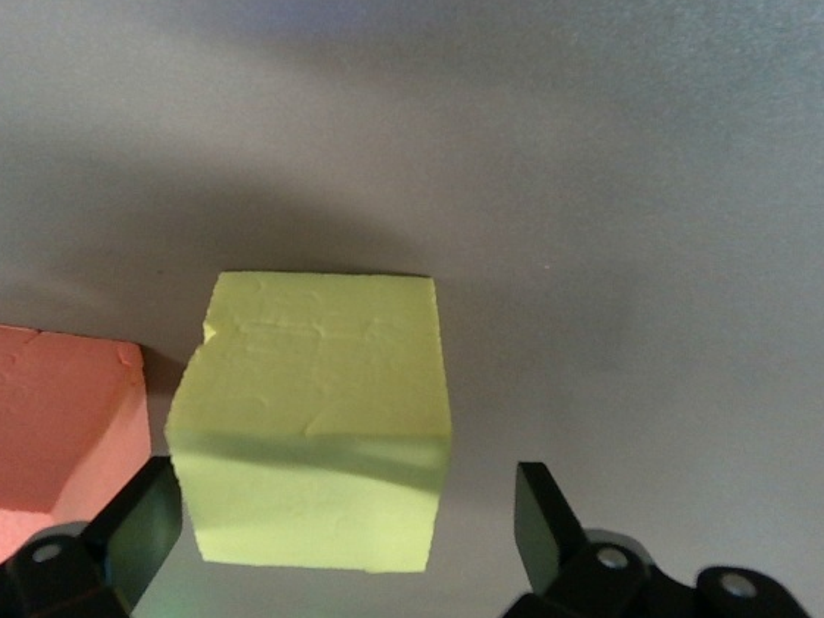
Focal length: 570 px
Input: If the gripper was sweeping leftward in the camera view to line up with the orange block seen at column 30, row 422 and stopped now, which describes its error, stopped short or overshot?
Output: Stopped short
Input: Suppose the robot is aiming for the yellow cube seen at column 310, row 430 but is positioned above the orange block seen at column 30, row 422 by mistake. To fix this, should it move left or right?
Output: Right
